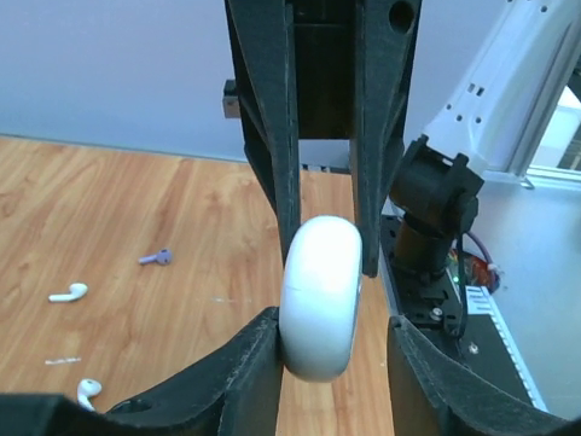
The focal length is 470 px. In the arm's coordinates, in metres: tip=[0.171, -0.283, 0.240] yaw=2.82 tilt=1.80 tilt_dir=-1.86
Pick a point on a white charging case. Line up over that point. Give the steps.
White charging case: pixel (321, 278)
Going straight down, the gripper lands at: (333, 320)
Offset right in the image ~ -0.007 m
Offset up in the image ~ -0.015 m (measured in the arm's xy plane; from this camera angle, the point appears above the landing spot)
Image right, in the arm's axes = (cos(yaw), sin(yaw)) = (cos(2.82), sin(2.82)) = (-0.949, 0.316)
Image up, in the arm's axes = (-sin(yaw), cos(yaw)) = (-0.316, -0.949)
Move = offset right * image right + offset up * image up = -0.007 * (-0.949, 0.316) + (-0.015) * (-0.316, -0.949) = (0.011, 0.012) m
Target = tip + move = (0.171, -0.283) + (0.011, 0.012) = (0.182, -0.271) m
Length of the move = sqrt(0.011**2 + 0.012**2) = 0.016 m
Lined up already (within 0.02 m)? 0.016 < 0.02, so yes
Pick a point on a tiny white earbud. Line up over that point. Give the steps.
Tiny white earbud: pixel (77, 290)
Going straight down, the gripper lands at: (333, 320)
Offset right in the image ~ -0.217 m
Offset up in the image ~ 0.221 m
Image right, in the arm's axes = (cos(yaw), sin(yaw)) = (cos(2.82), sin(2.82)) = (-0.949, 0.316)
Image up, in the arm's axes = (-sin(yaw), cos(yaw)) = (-0.316, -0.949)
Move = offset right * image right + offset up * image up = -0.217 * (-0.949, 0.316) + 0.221 * (-0.316, -0.949) = (0.136, -0.278) m
Target = tip + move = (0.171, -0.283) + (0.136, -0.278) = (0.307, -0.561) m
Length of the move = sqrt(0.136**2 + (-0.278)**2) = 0.309 m
Lined up already (within 0.02 m)? 0.309 >= 0.02, so no
